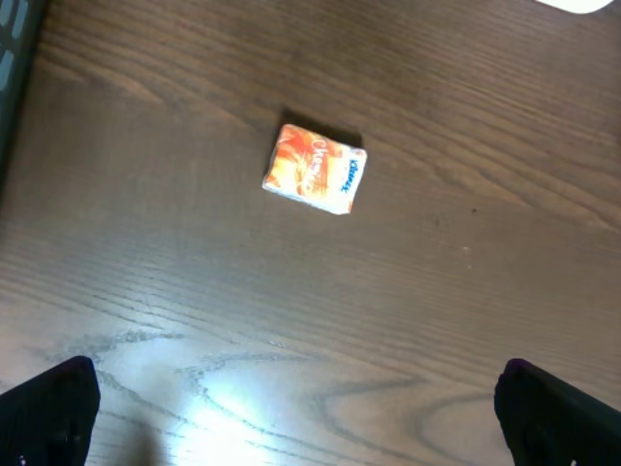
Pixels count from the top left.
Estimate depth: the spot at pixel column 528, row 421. about 3.4 inches
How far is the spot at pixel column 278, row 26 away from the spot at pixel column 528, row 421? about 13.8 inches
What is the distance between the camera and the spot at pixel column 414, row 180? about 15.1 inches
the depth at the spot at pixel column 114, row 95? about 13.1 inches
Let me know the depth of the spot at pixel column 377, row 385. about 15.3 inches
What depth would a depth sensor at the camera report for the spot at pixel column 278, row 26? about 13.9 inches
